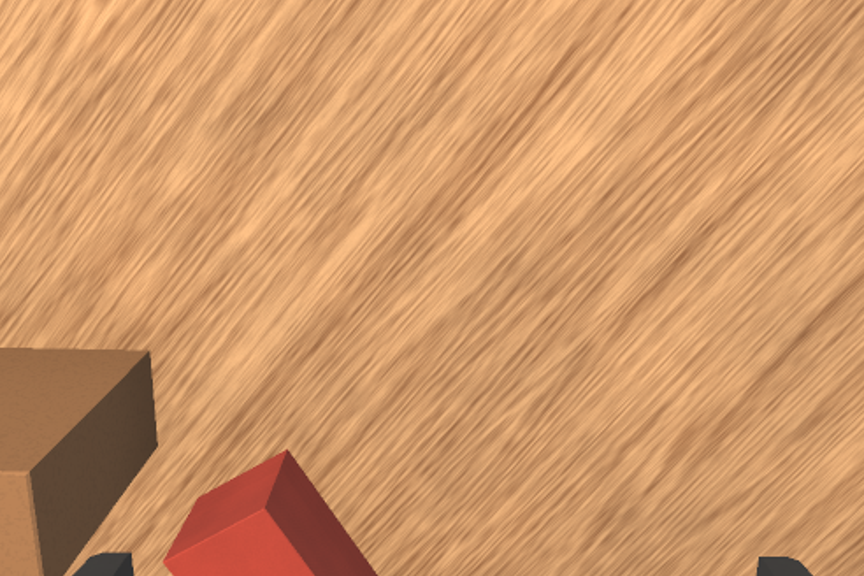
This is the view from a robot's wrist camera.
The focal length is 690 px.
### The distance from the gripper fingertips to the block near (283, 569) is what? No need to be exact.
About 16 cm.

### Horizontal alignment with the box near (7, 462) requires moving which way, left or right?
Left.

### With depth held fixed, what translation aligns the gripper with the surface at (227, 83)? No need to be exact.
Left 8 cm / up 8 cm.

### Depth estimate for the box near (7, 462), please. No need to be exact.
About 20 cm.

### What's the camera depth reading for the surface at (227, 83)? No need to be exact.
About 25 cm.

